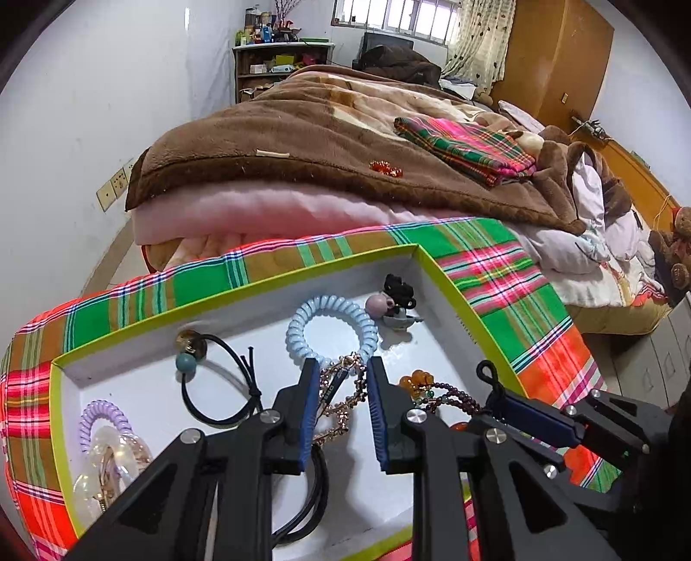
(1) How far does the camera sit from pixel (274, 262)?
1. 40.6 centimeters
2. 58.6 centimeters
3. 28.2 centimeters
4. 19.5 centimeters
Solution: 4
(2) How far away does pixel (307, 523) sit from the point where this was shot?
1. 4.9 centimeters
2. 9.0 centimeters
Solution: 2
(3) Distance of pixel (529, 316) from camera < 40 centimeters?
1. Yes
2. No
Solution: 1
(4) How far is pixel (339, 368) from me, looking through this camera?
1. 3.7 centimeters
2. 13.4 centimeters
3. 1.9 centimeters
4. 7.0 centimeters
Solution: 2
